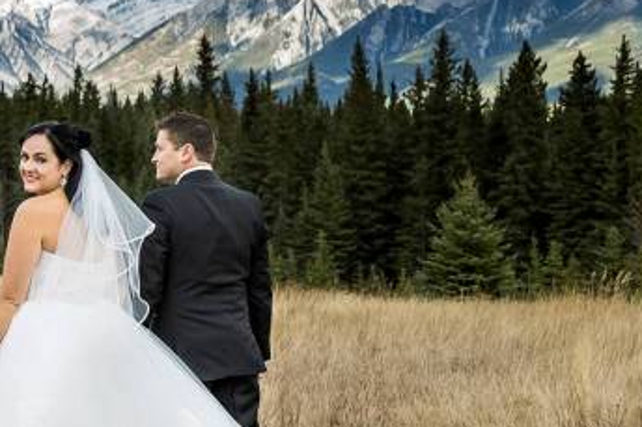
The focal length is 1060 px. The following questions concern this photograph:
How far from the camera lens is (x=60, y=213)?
5.80 meters

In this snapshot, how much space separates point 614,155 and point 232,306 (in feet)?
185

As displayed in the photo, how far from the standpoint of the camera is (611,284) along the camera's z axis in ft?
57.0

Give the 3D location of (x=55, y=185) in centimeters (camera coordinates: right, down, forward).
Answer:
(-143, -15, 588)

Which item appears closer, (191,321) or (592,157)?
(191,321)

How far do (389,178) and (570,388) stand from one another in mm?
58459

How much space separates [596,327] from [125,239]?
907cm

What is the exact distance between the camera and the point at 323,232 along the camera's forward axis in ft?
203

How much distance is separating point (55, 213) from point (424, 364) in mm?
7855

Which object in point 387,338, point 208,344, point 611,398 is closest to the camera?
point 208,344

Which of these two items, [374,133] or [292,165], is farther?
[292,165]

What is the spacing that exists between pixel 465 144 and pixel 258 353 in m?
60.1

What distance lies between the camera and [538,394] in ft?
32.8

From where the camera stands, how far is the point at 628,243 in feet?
185

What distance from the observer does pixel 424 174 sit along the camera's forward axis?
215ft

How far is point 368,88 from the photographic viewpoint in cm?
7467

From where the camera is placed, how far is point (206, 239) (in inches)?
248

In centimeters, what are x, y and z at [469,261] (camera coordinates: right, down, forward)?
(461, 150, 3268)

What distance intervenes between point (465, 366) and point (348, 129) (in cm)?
5867

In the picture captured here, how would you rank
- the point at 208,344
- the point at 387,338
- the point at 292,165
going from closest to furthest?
the point at 208,344 < the point at 387,338 < the point at 292,165

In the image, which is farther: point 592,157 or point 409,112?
point 409,112

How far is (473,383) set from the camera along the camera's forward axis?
11452mm

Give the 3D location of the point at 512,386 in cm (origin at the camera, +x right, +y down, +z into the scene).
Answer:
(199, 180, 1088)
